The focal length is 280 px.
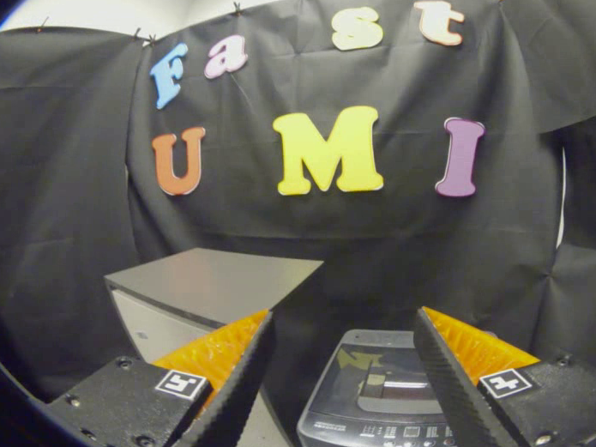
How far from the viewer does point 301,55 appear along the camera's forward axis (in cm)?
84.1

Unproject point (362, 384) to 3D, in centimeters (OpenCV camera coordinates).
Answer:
(11.1, 38.4, 46.4)

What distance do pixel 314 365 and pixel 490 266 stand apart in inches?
26.68

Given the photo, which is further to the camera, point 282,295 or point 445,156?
point 445,156

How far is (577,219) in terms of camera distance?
48.4cm

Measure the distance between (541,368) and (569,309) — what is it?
2.723 feet

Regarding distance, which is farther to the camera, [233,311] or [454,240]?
[454,240]

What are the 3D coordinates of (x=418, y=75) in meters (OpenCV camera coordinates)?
(0.378, -0.565, 0.722)

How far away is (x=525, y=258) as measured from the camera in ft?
2.124

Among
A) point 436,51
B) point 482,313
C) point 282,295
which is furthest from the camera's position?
point 482,313

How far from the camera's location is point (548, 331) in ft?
1.711

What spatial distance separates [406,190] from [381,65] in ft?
1.677

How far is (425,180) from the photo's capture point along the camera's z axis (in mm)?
803

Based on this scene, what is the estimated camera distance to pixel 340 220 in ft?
3.011

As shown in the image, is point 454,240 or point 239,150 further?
point 239,150

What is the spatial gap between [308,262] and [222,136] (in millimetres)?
699

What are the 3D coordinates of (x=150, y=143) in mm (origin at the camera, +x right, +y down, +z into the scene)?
(-728, -412, 1135)

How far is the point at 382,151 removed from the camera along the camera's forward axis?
2.706 ft

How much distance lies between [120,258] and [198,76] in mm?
1005

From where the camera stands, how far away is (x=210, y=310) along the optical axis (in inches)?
14.94

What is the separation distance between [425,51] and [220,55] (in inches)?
32.74

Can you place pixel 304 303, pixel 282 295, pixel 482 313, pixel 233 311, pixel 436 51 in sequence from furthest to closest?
pixel 482 313 > pixel 436 51 > pixel 304 303 > pixel 282 295 > pixel 233 311

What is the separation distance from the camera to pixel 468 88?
0.678 meters
